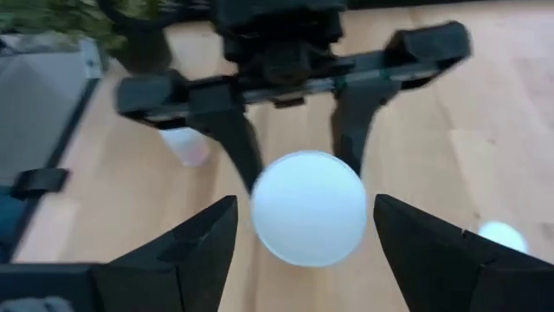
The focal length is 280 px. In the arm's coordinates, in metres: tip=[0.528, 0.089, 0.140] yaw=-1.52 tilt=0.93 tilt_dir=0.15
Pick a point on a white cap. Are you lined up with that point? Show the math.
White cap: at (308, 208)
Going straight down, the gripper lands at: (305, 205)
Gap right in the image ≈ 0.001 m
Gap up in the image ≈ -0.001 m
Image right, in the arm's axes = (cos(yaw), sin(yaw)) = (cos(-1.52), sin(-1.52)) = (0.051, -0.999)
Image up, in the arm's axes = (-sin(yaw), cos(yaw)) = (0.999, 0.051)
Move = gap right × image right + gap up × image up = 0.001 × (0.051, -0.999) + (-0.001) × (0.999, 0.051) = (-0.001, -0.001) m
Goal = tip + move = (0.528, 0.089) + (-0.001, -0.001) = (0.527, 0.088) m
Distance to move = √((-0.001)² + (-0.001)²) = 0.001 m
Lined up (within 0.02 m)? 0.001 < 0.02, so yes
